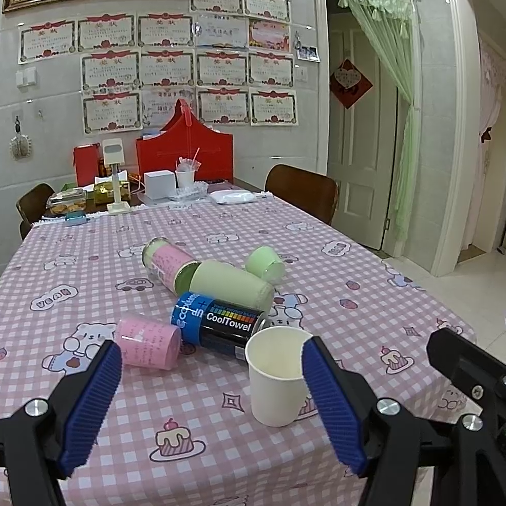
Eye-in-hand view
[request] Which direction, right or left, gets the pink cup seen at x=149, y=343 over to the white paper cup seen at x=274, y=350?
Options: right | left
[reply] right
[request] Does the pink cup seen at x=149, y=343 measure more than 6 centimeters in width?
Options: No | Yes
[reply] Yes
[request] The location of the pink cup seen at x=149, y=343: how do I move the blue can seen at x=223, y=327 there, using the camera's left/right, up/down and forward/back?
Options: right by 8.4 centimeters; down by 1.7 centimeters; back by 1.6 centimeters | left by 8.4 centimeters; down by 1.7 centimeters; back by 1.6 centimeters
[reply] left by 8.4 centimeters; down by 1.7 centimeters; back by 1.6 centimeters
